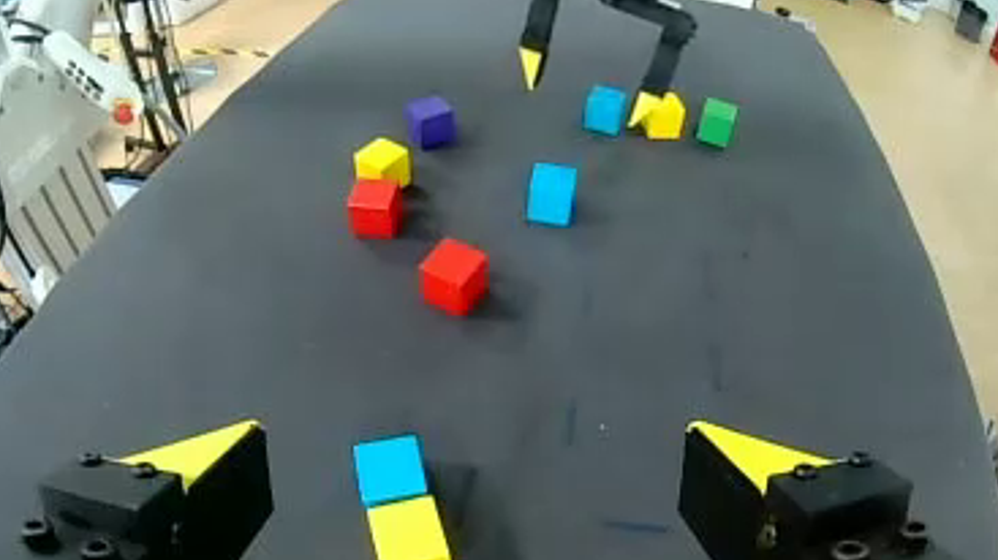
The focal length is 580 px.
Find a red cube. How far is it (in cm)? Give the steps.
Pixel: (458, 270)
Edges: (438, 308), (469, 244)
Apparent size = sqrt((469 - 438)^2 + (308 - 244)^2) = 71 px
Real size ≈ 4.3 cm
Depth = focal length * real size / apparent size = 580 * 4.3 / 71 = 35.1 cm
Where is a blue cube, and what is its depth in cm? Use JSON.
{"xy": [390, 466], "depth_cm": 24.4}
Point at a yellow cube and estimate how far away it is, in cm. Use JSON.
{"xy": [409, 536], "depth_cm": 22.0}
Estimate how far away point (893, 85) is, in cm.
232.3
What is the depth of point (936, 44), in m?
2.917
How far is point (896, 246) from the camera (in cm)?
40.3
